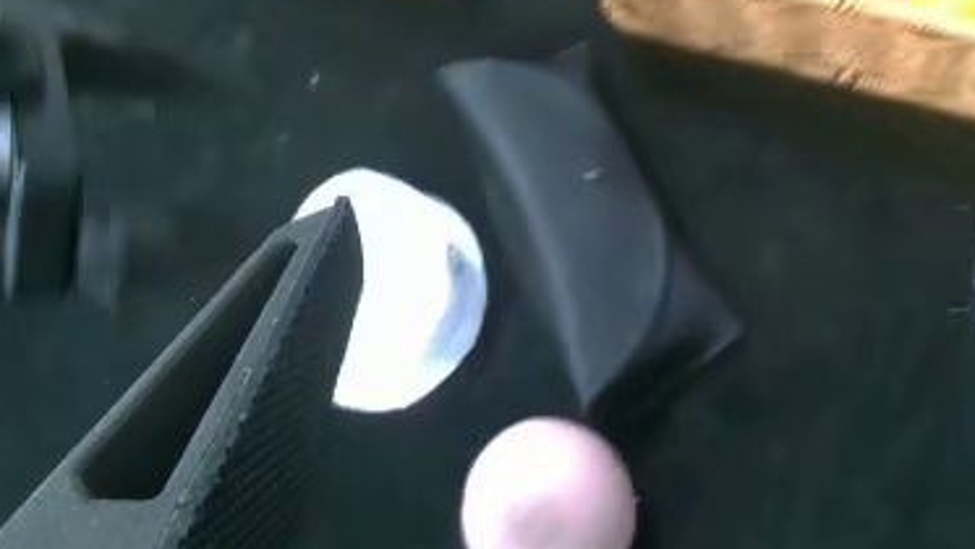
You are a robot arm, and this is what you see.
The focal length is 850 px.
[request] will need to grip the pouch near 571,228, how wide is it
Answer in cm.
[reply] 7 cm.
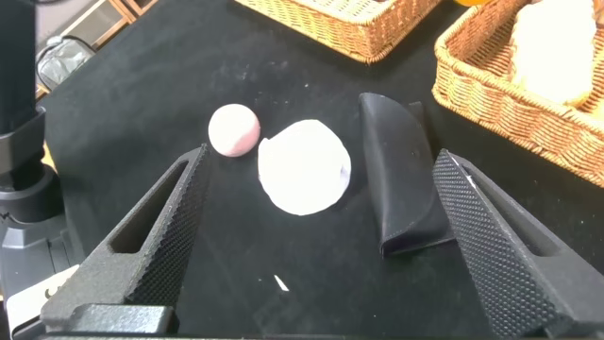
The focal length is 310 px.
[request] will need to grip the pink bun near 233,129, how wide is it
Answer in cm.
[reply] 7 cm.
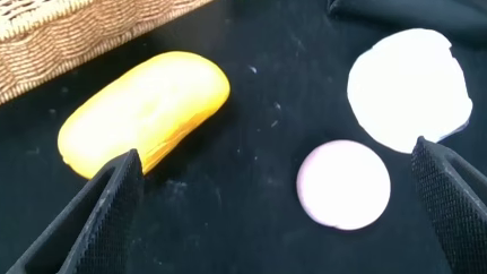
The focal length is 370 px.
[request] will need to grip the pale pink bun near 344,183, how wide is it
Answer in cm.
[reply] 7 cm.
